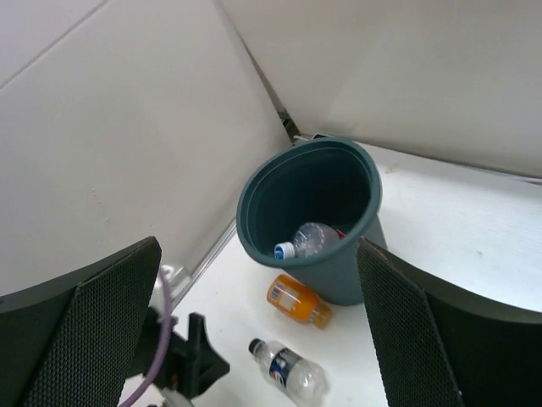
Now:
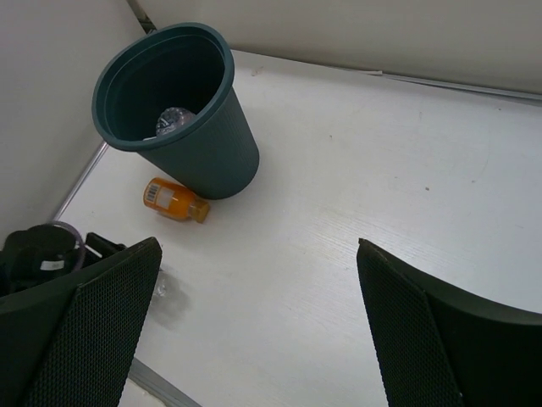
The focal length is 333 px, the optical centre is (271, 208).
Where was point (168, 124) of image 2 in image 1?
[307, 238]
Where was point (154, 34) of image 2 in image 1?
[299, 145]
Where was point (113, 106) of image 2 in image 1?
[254, 210]
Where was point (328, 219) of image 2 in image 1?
hidden
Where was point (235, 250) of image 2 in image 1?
[356, 370]
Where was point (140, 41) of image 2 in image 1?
[284, 153]
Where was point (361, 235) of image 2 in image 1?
hidden
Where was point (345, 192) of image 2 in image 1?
hidden
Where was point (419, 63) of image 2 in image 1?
out of view
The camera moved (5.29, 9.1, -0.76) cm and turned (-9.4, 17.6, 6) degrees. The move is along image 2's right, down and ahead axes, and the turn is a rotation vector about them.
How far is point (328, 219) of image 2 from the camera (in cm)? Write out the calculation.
In image 1: hidden, so can't triangulate
Depth ≈ 59.3 cm
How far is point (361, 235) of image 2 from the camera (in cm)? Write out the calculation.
In image 1: hidden, so can't triangulate
Depth ≈ 56.6 cm
